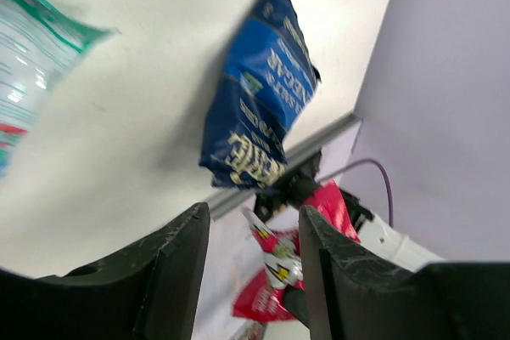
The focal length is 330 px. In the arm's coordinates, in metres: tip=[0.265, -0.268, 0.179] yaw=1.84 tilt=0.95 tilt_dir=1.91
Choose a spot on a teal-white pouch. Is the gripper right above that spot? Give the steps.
Teal-white pouch: pixel (42, 42)
Going straight down, the gripper lands at: (56, 93)
Error right in the picture ≈ -0.002 m
Error up in the picture ≈ 0.042 m
Picture right, in the arm's axes = (cos(yaw), sin(yaw)) = (cos(1.84), sin(1.84)) = (-0.266, 0.964)
Picture up, in the arm's axes = (-sin(yaw), cos(yaw)) = (-0.964, -0.266)
Move = error right × picture right + error up × picture up = -0.002 × (-0.266, 0.964) + 0.042 × (-0.964, -0.266) = (-0.040, -0.013) m
Goal = tip + move = (0.265, -0.268) + (-0.040, -0.013) = (0.225, -0.281) m
Length of the move = √((-0.040)² + (-0.013)²) = 0.042 m
Lined up (within 0.02 m)? 0.042 ≥ 0.02, so no
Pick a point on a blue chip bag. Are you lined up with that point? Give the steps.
Blue chip bag: pixel (270, 77)
Going straight down, the gripper lands at: (56, 93)
Error right in the picture ≈ 0.164 m
Error up in the picture ≈ -0.052 m, after correcting for the viewing angle (in raw pixels, the point is above the landing spot)
Picture right, in the arm's axes = (cos(yaw), sin(yaw)) = (cos(1.84), sin(1.84)) = (-0.266, 0.964)
Picture up, in the arm's axes = (-sin(yaw), cos(yaw)) = (-0.964, -0.266)
Move = error right × picture right + error up × picture up = 0.164 × (-0.266, 0.964) + (-0.052) × (-0.964, -0.266) = (0.007, 0.172) m
Goal = tip + move = (0.265, -0.268) + (0.007, 0.172) = (0.272, -0.096) m
Length of the move = √(0.007² + 0.172²) = 0.172 m
Lined up (within 0.02 m)? 0.172 ≥ 0.02, so no
